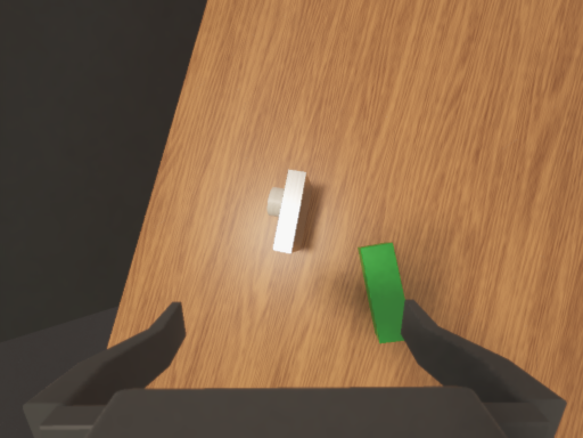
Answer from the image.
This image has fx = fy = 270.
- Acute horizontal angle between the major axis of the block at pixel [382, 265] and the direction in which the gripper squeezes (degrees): 80
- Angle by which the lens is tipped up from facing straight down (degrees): 10
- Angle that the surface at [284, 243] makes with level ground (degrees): 0
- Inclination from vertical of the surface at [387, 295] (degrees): 90
